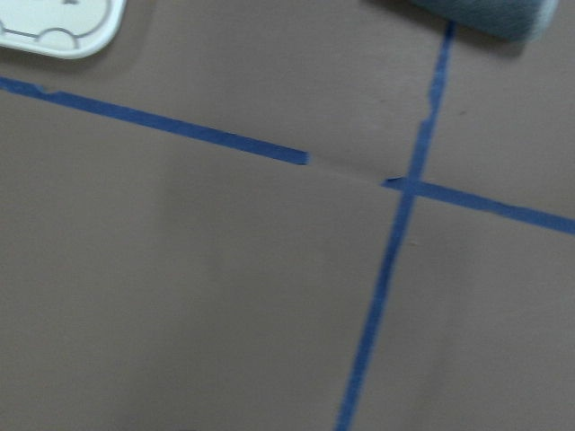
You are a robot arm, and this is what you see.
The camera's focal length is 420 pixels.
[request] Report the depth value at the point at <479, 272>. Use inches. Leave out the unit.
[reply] 11.0
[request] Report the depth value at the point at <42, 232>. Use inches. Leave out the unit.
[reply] 11.4
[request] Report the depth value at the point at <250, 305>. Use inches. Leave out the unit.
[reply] 11.1
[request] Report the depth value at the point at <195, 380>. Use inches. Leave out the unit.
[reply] 11.0
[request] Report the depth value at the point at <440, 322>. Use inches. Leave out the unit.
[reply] 10.9
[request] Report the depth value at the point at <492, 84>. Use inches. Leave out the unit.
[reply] 11.3
